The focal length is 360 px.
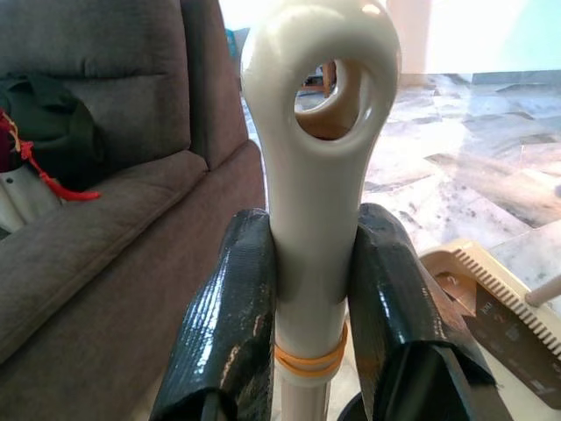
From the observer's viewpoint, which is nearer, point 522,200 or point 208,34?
point 208,34

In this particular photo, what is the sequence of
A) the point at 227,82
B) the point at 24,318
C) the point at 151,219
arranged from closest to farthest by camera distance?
the point at 24,318
the point at 151,219
the point at 227,82

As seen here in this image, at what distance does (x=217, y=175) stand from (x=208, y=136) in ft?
0.322

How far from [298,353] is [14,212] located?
849mm

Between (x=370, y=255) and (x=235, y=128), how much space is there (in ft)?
2.963

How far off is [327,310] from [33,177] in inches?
33.88

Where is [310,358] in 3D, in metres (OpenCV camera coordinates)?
(0.008, 0.042, 0.102)

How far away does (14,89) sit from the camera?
2.609 ft

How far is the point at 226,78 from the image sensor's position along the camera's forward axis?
0.884 m

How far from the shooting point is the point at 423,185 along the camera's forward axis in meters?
1.495

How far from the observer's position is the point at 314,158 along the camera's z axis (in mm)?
64

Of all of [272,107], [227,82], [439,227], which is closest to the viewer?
[272,107]

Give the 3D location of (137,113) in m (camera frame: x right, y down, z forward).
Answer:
(-0.319, -0.213, 0.788)

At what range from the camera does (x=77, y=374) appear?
0.598 m

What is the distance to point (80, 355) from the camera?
1.957 feet

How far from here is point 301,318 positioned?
91 mm

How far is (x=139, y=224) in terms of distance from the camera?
0.693 m

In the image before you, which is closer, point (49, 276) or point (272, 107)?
point (272, 107)

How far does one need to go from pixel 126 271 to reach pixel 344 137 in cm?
67.7

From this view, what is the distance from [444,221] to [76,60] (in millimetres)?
1215

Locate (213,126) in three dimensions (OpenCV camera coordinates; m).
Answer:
(-0.167, -0.203, 0.874)

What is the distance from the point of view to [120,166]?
2.645 feet

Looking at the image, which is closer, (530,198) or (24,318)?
(24,318)
